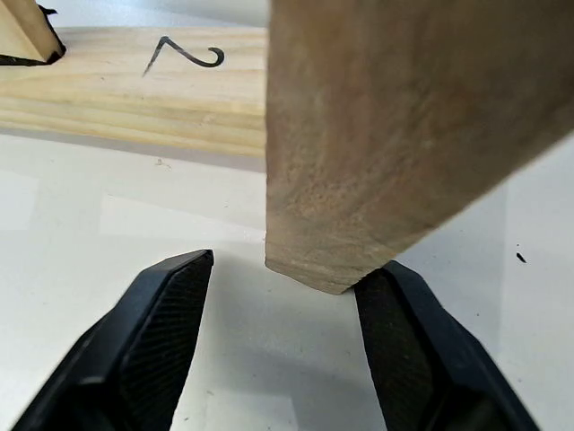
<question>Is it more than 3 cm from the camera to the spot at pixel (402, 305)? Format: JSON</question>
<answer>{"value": true}</answer>
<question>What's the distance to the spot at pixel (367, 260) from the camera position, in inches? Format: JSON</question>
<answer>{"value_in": 2.7}</answer>
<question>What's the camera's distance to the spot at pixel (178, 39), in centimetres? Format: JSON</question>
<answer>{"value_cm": 11.1}</answer>
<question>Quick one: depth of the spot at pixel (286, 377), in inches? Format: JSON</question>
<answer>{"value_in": 3.5}</answer>
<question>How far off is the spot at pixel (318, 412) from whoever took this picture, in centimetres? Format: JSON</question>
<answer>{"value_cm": 8.5}</answer>
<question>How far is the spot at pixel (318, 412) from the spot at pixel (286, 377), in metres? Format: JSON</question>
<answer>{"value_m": 0.014}</answer>
